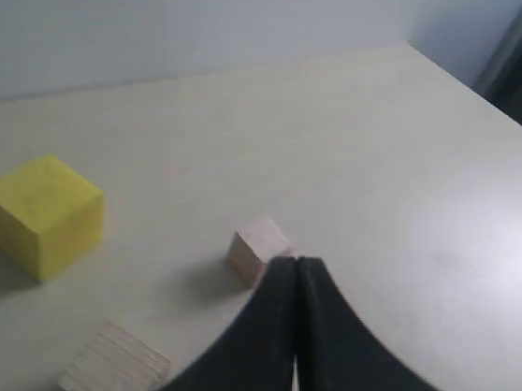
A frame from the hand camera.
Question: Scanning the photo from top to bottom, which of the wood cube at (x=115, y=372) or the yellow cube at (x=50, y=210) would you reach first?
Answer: the yellow cube

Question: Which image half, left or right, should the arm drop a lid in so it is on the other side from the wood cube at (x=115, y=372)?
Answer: right

